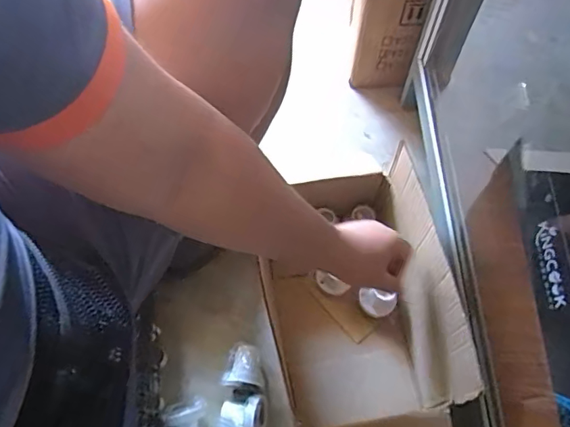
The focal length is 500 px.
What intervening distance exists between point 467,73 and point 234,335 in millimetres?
665

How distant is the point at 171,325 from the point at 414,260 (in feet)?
1.193

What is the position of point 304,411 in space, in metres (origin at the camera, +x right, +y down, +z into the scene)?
(0.028, 0.279, 0.699)

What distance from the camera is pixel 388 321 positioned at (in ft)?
2.448

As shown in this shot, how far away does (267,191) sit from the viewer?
0.426 metres

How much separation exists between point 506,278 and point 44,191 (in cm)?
54.9

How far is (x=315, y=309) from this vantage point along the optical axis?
0.761m

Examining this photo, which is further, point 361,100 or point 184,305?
point 361,100

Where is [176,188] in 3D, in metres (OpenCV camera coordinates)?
(-0.080, -0.018, 0.366)

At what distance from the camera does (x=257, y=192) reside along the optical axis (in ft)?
1.366

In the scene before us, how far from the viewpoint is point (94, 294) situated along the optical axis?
37.5 cm

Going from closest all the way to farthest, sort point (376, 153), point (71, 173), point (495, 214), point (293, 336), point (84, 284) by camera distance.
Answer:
point (71, 173)
point (84, 284)
point (495, 214)
point (293, 336)
point (376, 153)

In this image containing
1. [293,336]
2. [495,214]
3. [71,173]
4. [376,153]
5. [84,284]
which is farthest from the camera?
[376,153]

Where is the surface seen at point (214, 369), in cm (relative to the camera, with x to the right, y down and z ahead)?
(-10.3, 23.0, 72.7)

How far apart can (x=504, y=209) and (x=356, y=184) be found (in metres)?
0.203

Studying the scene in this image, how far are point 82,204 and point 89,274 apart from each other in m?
0.059

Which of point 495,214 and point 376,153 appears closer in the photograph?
point 495,214

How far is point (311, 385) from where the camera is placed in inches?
28.13

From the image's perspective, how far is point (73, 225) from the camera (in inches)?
15.68

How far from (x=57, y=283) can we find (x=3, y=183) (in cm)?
8.9

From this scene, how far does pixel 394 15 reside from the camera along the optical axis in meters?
0.778

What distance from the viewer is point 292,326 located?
2.474ft

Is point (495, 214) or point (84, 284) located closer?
point (84, 284)
